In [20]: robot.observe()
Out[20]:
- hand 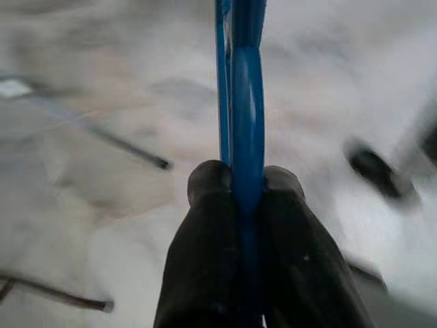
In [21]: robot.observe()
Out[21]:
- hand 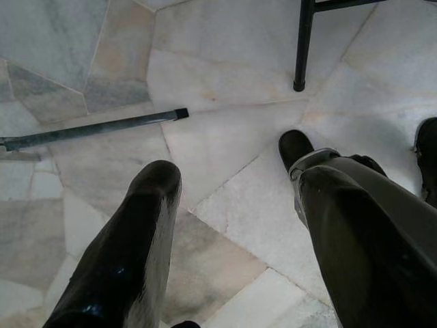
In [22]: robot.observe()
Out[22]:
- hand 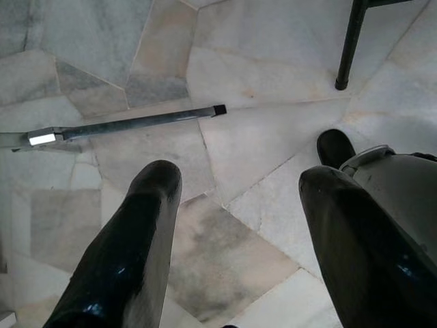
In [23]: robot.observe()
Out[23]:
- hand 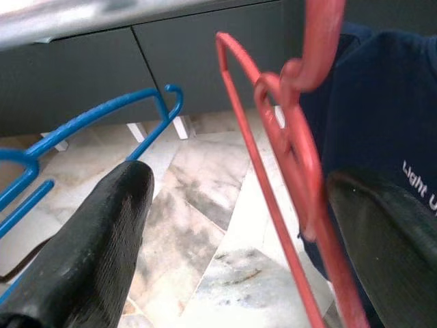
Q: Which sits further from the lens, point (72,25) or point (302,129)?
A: Of point (302,129) and point (72,25), the more distant from the viewpoint is point (72,25).
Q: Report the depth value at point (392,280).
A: Point (392,280) sits 2.7 inches from the camera.
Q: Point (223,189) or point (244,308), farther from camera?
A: Comparing how far point (223,189) and point (244,308) are from the camera, the farther is point (223,189).
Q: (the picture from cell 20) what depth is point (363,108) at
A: Looking through the camera, point (363,108) is about 28.0 inches away.
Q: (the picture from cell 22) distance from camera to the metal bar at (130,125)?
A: The camera sees the metal bar at (130,125) at a depth of 19.8 inches.
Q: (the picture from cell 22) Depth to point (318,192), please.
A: As far as I can tell, point (318,192) is 3.4 inches from the camera.
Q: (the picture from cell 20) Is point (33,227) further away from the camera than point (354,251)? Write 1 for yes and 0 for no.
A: 1
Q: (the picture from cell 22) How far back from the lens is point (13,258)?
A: The photo places point (13,258) at a depth of 35.2 inches.
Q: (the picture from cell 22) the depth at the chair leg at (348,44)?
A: From the lens, the chair leg at (348,44) is about 18.5 inches away.
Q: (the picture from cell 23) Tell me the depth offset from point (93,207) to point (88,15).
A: The depth of point (88,15) exceeds that of point (93,207) by 26.1 inches.
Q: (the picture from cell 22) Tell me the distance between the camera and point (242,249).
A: The camera is separated from point (242,249) by 26.7 inches.
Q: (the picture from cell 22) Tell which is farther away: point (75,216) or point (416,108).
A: As for point (75,216) and point (416,108), the farther away is point (75,216).
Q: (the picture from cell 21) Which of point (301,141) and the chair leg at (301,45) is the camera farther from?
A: Given point (301,141) and the chair leg at (301,45), the farther one from the lens is point (301,141).
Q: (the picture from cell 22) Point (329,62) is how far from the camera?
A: In camera coordinates, point (329,62) has a depth of 22.8 inches.
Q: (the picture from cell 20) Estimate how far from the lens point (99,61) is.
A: Looking through the camera, point (99,61) is about 33.1 inches away.
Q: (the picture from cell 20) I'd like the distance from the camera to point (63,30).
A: The depth of point (63,30) is 34.1 inches.
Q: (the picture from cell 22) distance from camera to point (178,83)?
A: The estimated depth of point (178,83) from the camera is 26.0 inches.
